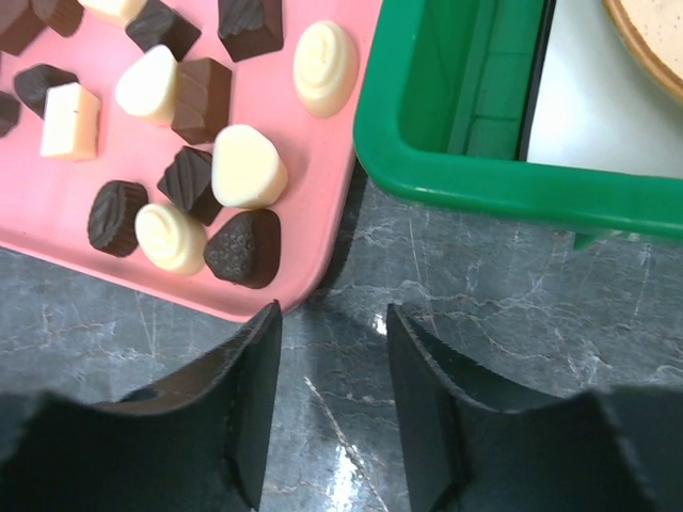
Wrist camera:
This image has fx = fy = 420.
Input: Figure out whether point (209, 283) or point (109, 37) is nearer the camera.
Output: point (209, 283)
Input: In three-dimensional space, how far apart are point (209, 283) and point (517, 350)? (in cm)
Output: 12.6
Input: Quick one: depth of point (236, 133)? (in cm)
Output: 16.7
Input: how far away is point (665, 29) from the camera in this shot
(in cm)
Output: 11.0
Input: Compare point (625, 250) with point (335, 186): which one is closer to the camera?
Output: point (625, 250)
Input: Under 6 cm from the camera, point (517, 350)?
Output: No
